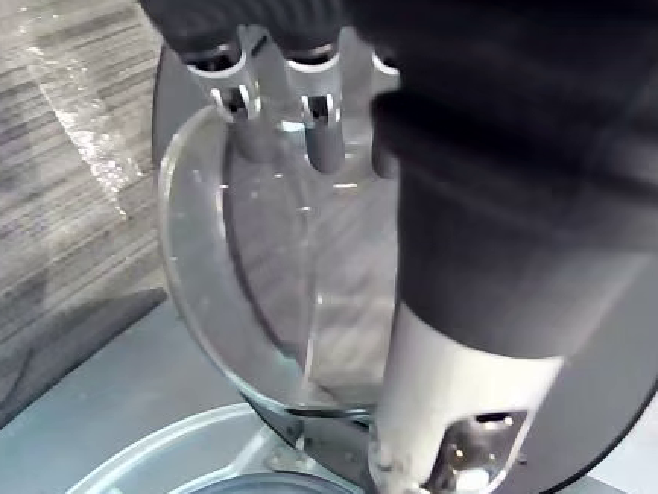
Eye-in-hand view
<question>Which one's further back, the spot at (490, 281) or the spot at (190, 403)?
(A) the spot at (490, 281)
(B) the spot at (190, 403)</question>
<answer>B</answer>
<question>How far is the spot at (29, 122) from where the picture was taken?
(A) 58.6 cm
(B) 26.9 cm</question>
<answer>A</answer>
<question>Tell me the distance between the camera and the spot at (442, 476).
(A) 46.5 cm
(B) 10.8 cm
(C) 96.3 cm
(D) 22.4 cm</question>
<answer>B</answer>
<question>Is the spot at (28, 128) nearer than 30 cm to the camera or not?
(A) Yes
(B) No</question>
<answer>B</answer>
<question>Is the spot at (462, 344) in front of the spot at (69, 218), as seen from the camera?
(A) Yes
(B) No</question>
<answer>A</answer>
<question>How far are the spot at (442, 476) and the spot at (490, 281) from each other?
(A) 1.6 cm
(B) 3.2 cm
(C) 6.5 cm
(D) 0.8 cm</question>
<answer>C</answer>
